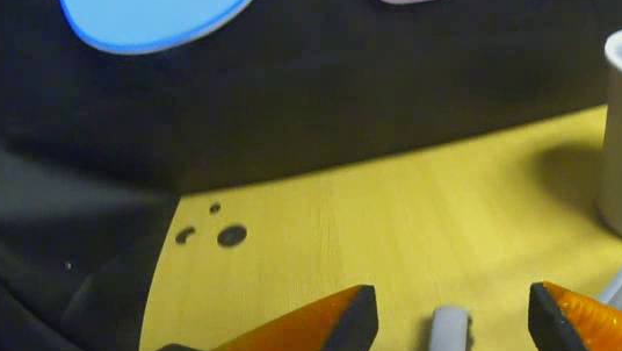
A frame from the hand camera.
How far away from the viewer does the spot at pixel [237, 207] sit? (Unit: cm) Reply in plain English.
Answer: The spot at pixel [237, 207] appears at a camera distance of 62.9 centimeters.
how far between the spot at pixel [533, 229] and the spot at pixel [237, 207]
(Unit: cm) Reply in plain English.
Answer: Measured in 3D, the distance from the spot at pixel [533, 229] to the spot at pixel [237, 207] is 46.2 centimeters.
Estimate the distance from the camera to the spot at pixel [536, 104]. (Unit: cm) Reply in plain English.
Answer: The camera depth at the spot at pixel [536, 104] is 48.6 centimeters.
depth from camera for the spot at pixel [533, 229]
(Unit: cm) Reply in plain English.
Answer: The picture puts the spot at pixel [533, 229] at a depth of 41.7 centimeters.
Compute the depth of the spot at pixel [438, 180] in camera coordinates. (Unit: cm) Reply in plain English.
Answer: The spot at pixel [438, 180] has a depth from the camera of 54.9 centimeters.
